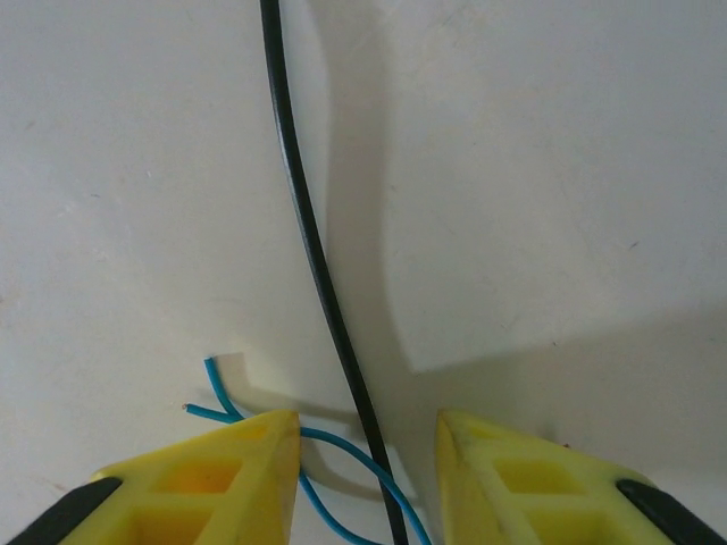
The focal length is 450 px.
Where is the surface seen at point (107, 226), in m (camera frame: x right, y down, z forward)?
(-0.051, -0.009, 0.089)

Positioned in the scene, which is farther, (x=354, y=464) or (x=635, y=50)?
(x=354, y=464)

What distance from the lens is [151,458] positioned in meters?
0.070

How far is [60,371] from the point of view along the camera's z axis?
9.7 centimetres

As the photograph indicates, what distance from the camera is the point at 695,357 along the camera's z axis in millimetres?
91

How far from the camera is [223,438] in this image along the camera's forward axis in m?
0.077

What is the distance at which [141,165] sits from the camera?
86mm

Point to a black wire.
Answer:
[304,227]

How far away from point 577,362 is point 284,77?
0.081 m

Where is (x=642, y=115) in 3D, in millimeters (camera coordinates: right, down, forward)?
(52, -29, 81)

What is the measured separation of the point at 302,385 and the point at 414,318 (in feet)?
0.092

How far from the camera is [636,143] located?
83 millimetres

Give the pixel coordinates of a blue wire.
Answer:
[349, 446]

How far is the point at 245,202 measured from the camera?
0.286 ft

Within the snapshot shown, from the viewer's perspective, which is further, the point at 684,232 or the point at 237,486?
the point at 684,232

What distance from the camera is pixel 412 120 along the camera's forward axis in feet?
0.272
